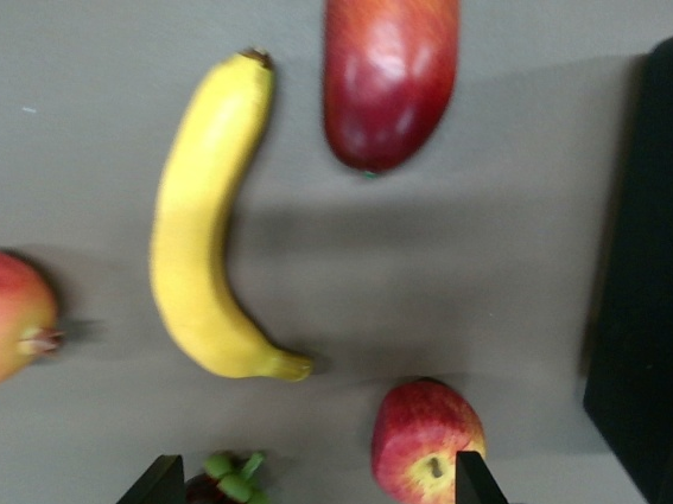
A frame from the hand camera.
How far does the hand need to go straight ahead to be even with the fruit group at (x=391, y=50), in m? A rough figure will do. 0.04m
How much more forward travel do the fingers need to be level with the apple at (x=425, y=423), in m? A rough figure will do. 0.09m
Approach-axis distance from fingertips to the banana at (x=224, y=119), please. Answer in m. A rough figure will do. 0.07m
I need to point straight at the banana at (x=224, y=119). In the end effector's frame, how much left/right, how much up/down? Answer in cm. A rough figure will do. 5cm left, then 14cm up
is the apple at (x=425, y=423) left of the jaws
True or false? false
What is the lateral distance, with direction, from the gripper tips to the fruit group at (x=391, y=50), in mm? 27mm right
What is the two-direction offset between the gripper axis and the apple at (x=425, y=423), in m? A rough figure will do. 0.05m right, then 0.02m down
